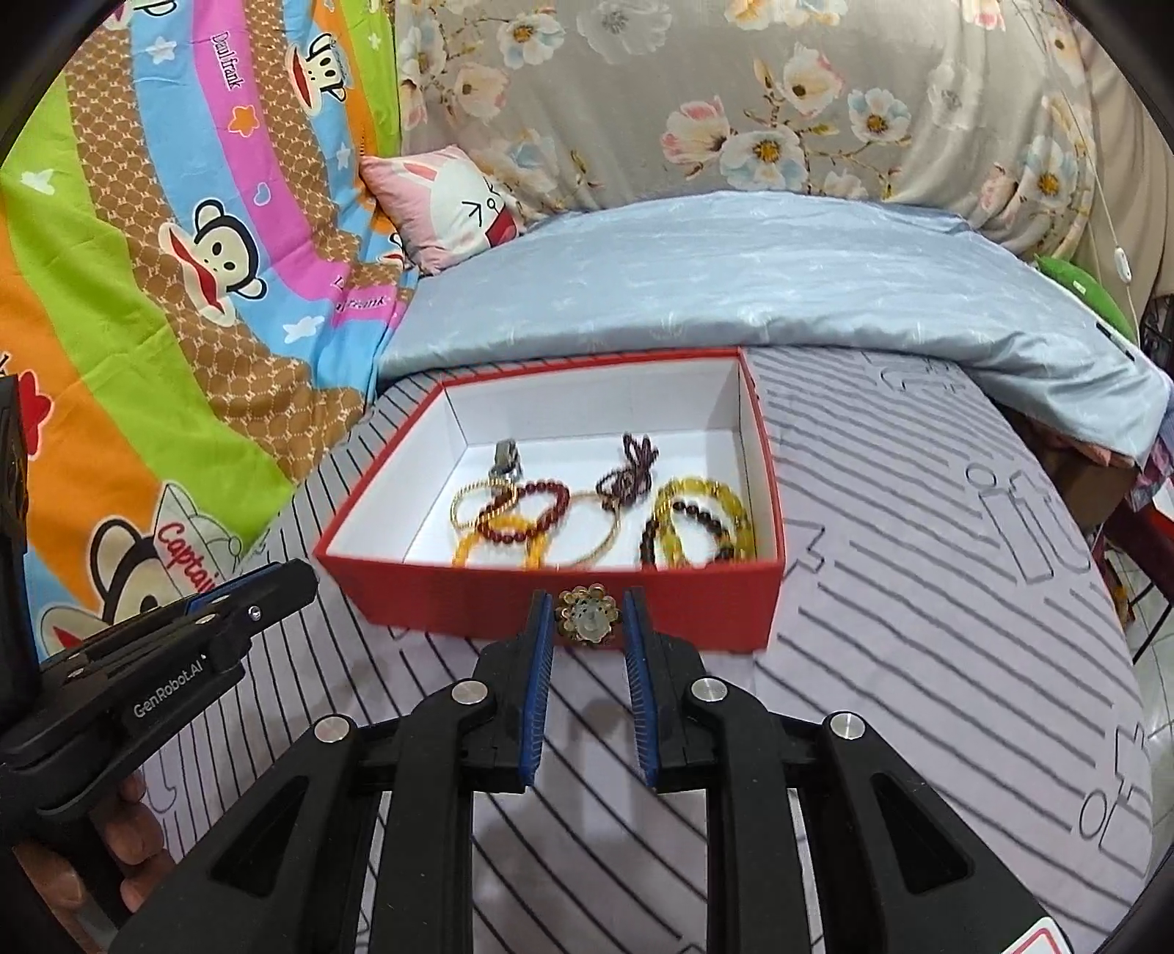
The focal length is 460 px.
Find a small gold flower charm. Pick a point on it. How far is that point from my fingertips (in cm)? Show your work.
Where the fingertips would meet: pixel (593, 619), depth ≈ 12.9 cm
Small gold flower charm: pixel (588, 614), depth ≈ 12.5 cm
Ahead = object depth − fingertip depth = 12.5 − 12.9 = -0.4 cm
Right of the fingertips ≈ -0.1 cm
Down from the fingertips ≈ -0.3 cm
Total distance = √(ahead² + right² + down²) = √((-0.4)² + (-0.1)² + (-0.3)²) = 0.5 cm
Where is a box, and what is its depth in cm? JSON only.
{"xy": [389, 544], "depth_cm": 27.3}
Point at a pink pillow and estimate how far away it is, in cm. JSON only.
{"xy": [450, 213], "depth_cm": 84.8}
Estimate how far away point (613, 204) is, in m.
1.03
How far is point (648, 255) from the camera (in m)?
0.64
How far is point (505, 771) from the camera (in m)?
0.06
